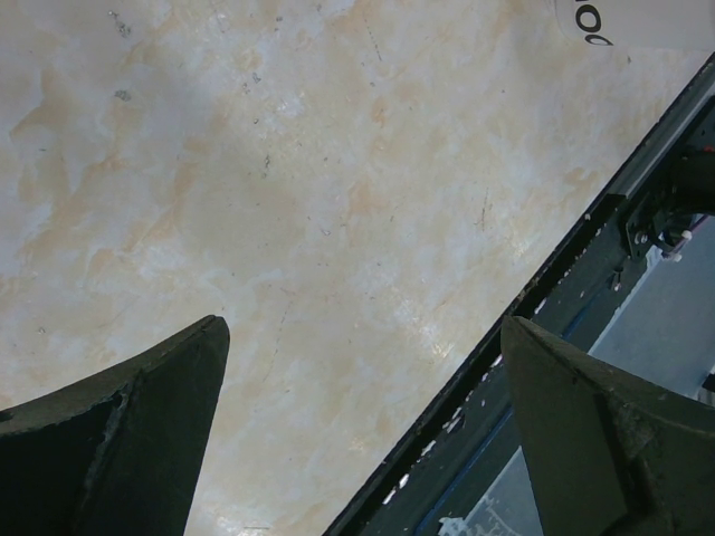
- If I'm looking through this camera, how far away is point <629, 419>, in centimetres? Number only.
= 7.7
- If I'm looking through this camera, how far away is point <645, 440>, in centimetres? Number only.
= 7.3
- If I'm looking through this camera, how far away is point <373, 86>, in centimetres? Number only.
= 26.0
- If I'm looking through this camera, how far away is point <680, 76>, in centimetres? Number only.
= 45.9
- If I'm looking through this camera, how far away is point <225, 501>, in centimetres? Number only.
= 28.5
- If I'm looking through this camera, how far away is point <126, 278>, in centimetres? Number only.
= 21.5
